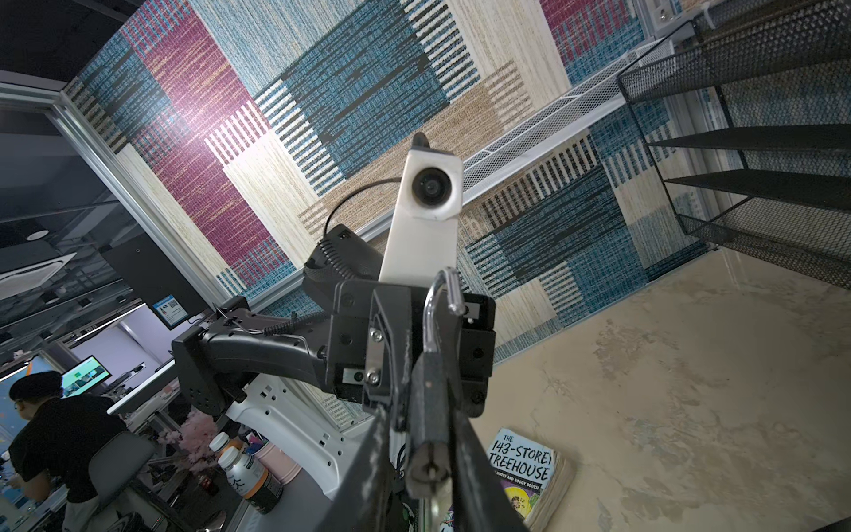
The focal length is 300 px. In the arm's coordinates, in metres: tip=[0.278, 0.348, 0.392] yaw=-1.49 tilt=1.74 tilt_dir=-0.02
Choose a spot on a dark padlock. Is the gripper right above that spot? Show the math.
Dark padlock: pixel (430, 404)
Spot straight below the gripper: (417, 433)
Offset right in the image ≈ 0.011 m
Offset up in the image ≈ -0.004 m
Image right, in the arm's axes = (cos(yaw), sin(yaw)) = (cos(-1.49), sin(-1.49)) = (0.081, -0.997)
Image up, in the arm's axes = (-sin(yaw), cos(yaw)) = (0.997, 0.081)
Move = offset right × image right + offset up × image up = 0.011 × (0.081, -0.997) + (-0.004) × (0.997, 0.081) = (-0.003, -0.011) m
Goal = tip + move = (0.278, 0.348) + (-0.003, -0.011) = (0.275, 0.337) m
Length of the move = √((-0.003)² + (-0.011)²) = 0.011 m
Lined up (within 0.02 m)? 0.011 < 0.02, so yes
